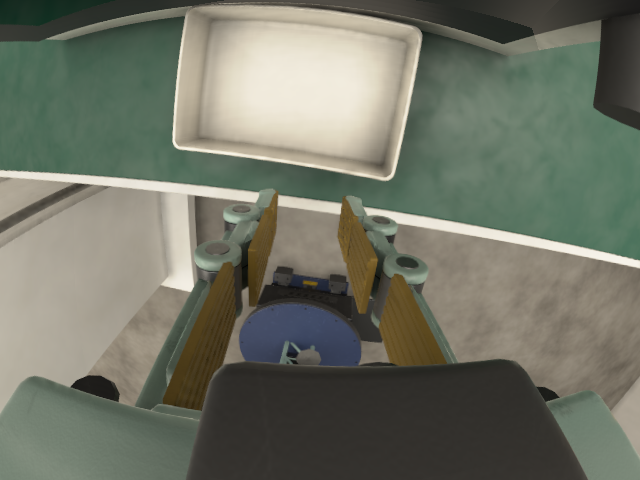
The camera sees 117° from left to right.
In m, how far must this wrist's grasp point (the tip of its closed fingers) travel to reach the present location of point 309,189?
0.093

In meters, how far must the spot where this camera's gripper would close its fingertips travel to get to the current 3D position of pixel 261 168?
0.109

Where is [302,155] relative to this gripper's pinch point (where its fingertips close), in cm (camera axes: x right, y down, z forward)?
(-0.7, -6.2, 4.9)

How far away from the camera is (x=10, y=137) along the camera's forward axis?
0.283 metres

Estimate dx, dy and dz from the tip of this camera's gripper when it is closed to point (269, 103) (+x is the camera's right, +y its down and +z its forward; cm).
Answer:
(-3.7, -11.1, 5.0)

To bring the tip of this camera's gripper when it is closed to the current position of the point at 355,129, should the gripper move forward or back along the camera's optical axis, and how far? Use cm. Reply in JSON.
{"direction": "forward", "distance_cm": 5.4}

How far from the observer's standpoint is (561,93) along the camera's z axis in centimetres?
22.0

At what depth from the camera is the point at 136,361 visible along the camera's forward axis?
5.737 ft

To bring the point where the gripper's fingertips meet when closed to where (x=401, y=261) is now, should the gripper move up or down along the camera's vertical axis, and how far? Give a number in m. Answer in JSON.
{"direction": "down", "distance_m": 0.018}

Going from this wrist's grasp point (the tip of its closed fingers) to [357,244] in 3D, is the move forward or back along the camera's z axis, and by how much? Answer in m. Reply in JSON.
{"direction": "back", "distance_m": 0.037}

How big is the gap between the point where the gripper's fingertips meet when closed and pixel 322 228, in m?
1.025

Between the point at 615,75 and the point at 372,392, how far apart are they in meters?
0.138

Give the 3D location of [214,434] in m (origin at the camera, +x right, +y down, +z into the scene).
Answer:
(-0.007, 0.013, 0.018)

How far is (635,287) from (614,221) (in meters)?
1.850

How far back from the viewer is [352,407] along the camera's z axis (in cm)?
2.1

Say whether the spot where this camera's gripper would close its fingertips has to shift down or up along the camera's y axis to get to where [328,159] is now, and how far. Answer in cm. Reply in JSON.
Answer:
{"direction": "up", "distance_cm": 5.8}

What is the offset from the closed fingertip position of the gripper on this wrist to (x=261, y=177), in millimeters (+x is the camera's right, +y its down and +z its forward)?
(-48, -50, 83)

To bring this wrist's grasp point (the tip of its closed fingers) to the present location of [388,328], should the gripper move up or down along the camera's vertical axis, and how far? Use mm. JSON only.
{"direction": "down", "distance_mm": 47}

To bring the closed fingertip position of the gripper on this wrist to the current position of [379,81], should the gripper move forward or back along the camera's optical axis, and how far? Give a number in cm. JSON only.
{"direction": "forward", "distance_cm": 3.4}

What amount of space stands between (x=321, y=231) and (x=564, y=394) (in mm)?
2169
